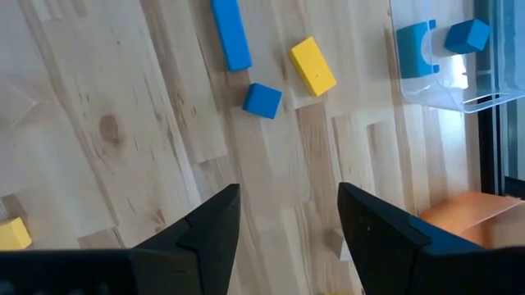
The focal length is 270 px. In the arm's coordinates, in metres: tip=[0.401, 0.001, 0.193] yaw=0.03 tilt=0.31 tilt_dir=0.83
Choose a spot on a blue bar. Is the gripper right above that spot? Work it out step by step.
Blue bar: pixel (231, 33)
Spot straight below the gripper: (238, 141)
Error right in the picture ≈ -0.008 m
Error up in the picture ≈ 0.111 m
Picture right, in the arm's axes = (cos(yaw), sin(yaw)) = (cos(0.03), sin(0.03)) = (1.000, 0.030)
Picture up, in the arm's axes = (-sin(yaw), cos(yaw)) = (-0.030, 1.000)
Move = error right × picture right + error up × picture up = -0.008 × (1.000, 0.030) + 0.111 × (-0.030, 1.000) = (-0.011, 0.111) m
Goal = tip + move = (0.401, 0.001) + (-0.011, 0.111) = (0.390, 0.112) m
Length of the move = √((-0.011)² + 0.111²) = 0.112 m
Lined up (within 0.02 m)? 0.112 ≥ 0.02, so no
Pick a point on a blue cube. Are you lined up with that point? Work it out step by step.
Blue cube: pixel (262, 100)
Spot straight below the gripper: (238, 141)
Error right in the picture ≈ 0.022 m
Error up in the picture ≈ 0.044 m
Picture right, in the arm's axes = (cos(yaw), sin(yaw)) = (cos(0.03), sin(0.03)) = (1.000, 0.030)
Picture up, in the arm's axes = (-sin(yaw), cos(yaw)) = (-0.030, 1.000)
Move = error right × picture right + error up × picture up = 0.022 × (1.000, 0.030) + 0.044 × (-0.030, 1.000) = (0.021, 0.045) m
Goal = tip + move = (0.401, 0.001) + (0.021, 0.045) = (0.422, 0.046) m
Length of the move = √(0.021² + 0.045²) = 0.050 m
Lined up (within 0.02 m)? 0.050 ≥ 0.02, so no
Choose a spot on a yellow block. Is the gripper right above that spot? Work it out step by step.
Yellow block: pixel (312, 66)
Spot straight below the gripper: (238, 141)
Error right in the picture ≈ 0.082 m
Error up in the picture ≈ 0.083 m
Picture right, in the arm's axes = (cos(yaw), sin(yaw)) = (cos(0.03), sin(0.03)) = (1.000, 0.030)
Picture up, in the arm's axes = (-sin(yaw), cos(yaw)) = (-0.030, 1.000)
Move = error right × picture right + error up × picture up = 0.082 × (1.000, 0.030) + 0.083 × (-0.030, 1.000) = (0.080, 0.085) m
Goal = tip + move = (0.401, 0.001) + (0.080, 0.085) = (0.481, 0.086) m
Length of the move = √(0.080² + 0.085²) = 0.117 m
Lined up (within 0.02 m)? 0.117 ≥ 0.02, so no
